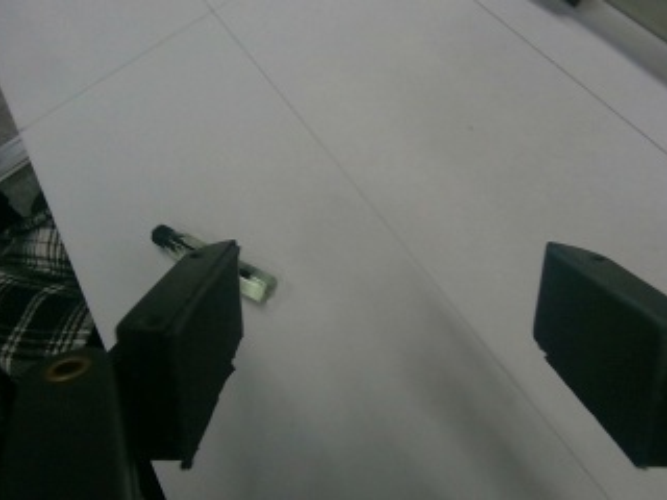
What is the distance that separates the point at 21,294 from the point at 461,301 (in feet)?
0.744

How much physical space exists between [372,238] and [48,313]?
0.565 feet

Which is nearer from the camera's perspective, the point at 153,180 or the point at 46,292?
the point at 153,180

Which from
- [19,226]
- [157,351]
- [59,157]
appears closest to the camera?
[157,351]

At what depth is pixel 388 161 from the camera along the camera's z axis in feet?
0.564

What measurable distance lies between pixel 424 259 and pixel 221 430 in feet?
0.287

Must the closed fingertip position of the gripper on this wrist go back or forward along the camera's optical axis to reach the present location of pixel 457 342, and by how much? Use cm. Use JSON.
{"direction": "forward", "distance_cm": 3.2}

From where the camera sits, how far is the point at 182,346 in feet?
0.225

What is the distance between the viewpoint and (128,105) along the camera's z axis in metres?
0.207

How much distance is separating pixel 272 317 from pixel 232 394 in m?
0.028

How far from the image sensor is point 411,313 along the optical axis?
15.0 centimetres

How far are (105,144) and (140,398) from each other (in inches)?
6.50

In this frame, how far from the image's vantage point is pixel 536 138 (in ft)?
0.538

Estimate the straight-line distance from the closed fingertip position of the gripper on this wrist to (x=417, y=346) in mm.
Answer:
44

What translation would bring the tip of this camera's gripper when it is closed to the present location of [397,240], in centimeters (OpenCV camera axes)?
(1.0, -1.0, 4.8)

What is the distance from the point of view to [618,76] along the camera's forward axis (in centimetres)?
16.7

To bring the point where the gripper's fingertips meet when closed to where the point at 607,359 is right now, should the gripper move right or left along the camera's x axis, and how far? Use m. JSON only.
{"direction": "right", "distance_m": 0.034}

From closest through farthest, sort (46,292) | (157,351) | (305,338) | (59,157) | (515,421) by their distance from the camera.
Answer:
(157,351), (515,421), (305,338), (59,157), (46,292)

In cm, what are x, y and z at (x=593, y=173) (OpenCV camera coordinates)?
(9.1, -2.7, 15.5)

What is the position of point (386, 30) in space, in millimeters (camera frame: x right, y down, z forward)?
(23, -95, 195)

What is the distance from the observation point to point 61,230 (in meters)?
0.189

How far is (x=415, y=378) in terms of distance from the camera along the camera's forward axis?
14.2 cm

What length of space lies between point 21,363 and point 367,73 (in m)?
0.205

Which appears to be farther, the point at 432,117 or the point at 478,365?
the point at 432,117

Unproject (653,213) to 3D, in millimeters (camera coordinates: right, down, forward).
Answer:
(106, -12, 146)

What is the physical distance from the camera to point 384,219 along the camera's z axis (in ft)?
0.537

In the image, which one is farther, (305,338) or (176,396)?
(305,338)
